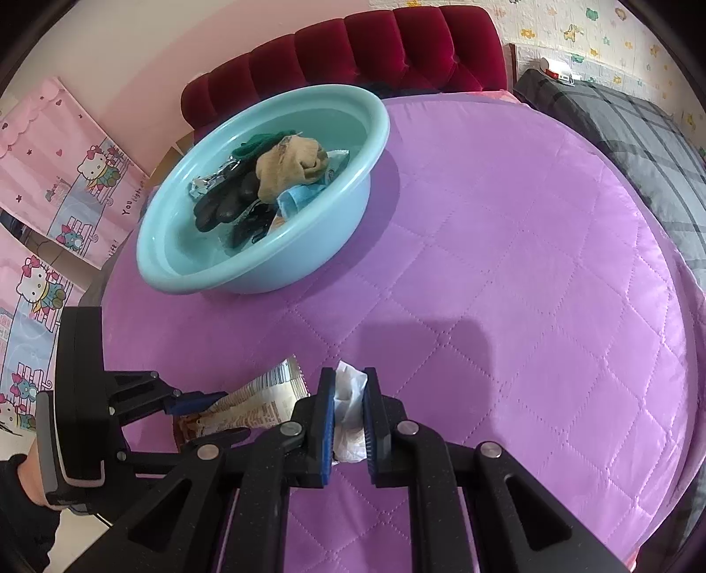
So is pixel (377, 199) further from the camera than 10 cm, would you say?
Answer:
Yes
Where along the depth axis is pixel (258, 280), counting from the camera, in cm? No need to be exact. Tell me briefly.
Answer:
Its depth is about 20 cm.
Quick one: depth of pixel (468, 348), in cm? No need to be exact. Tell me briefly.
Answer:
Its depth is about 17 cm.
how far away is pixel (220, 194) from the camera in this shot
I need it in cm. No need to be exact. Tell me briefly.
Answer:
Around 22 cm.
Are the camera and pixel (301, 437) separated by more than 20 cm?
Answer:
No
